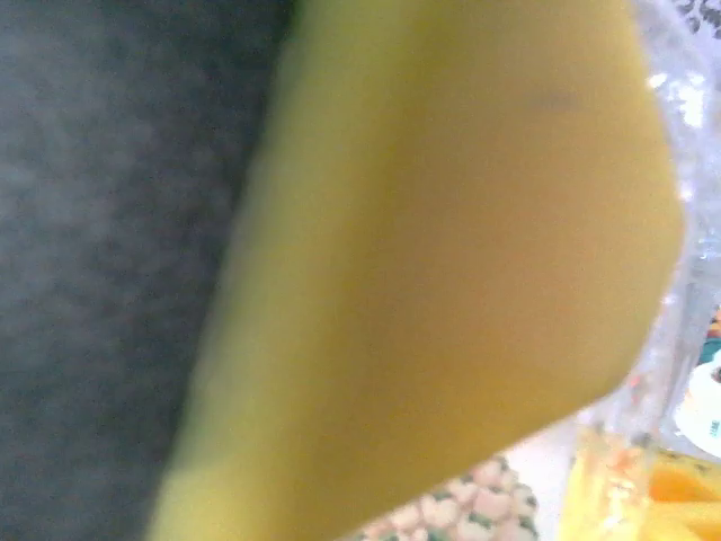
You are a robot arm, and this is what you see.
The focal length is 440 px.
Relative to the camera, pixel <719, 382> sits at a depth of 7.9 inches.
